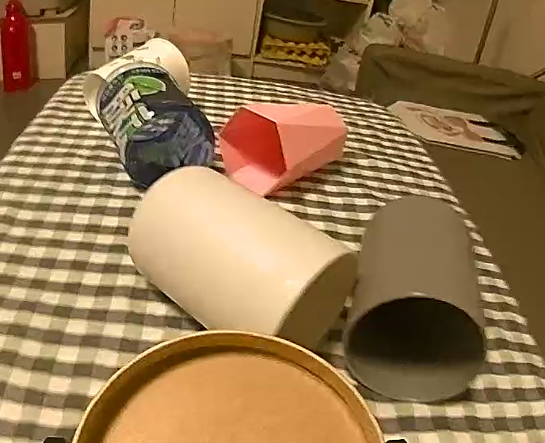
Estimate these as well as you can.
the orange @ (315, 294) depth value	Not visible.
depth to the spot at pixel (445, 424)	22.5 cm.
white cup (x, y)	(243, 261)
